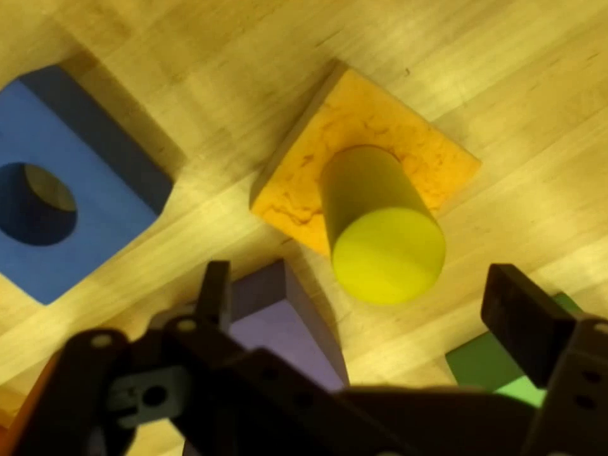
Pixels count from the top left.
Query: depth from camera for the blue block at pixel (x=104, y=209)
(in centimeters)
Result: About 18.6 centimeters
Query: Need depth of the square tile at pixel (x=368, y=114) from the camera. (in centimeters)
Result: About 19.1 centimeters
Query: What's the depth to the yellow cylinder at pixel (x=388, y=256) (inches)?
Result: About 6.0 inches
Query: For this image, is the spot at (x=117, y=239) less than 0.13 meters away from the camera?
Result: No
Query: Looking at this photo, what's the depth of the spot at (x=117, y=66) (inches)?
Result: About 7.7 inches
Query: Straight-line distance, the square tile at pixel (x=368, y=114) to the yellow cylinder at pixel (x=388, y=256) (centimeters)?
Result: About 6.7 centimeters
